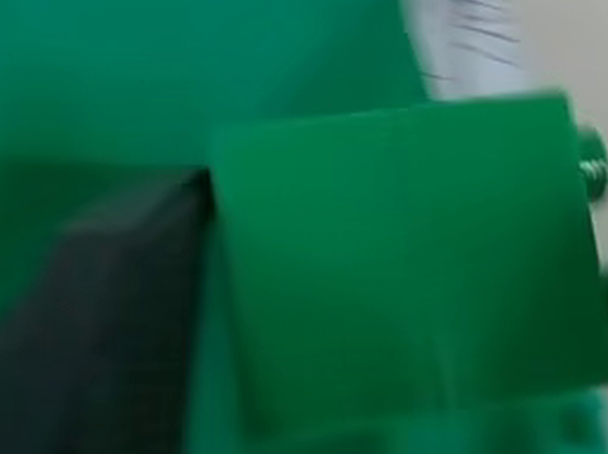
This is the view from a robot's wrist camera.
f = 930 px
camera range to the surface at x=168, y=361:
8.6 centimeters.
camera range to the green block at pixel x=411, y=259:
9.3 centimeters.
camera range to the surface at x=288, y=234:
9.4 centimeters.
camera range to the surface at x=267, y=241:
9.4 centimeters.
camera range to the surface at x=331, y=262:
9.3 centimeters.
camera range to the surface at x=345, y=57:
21.3 centimeters.
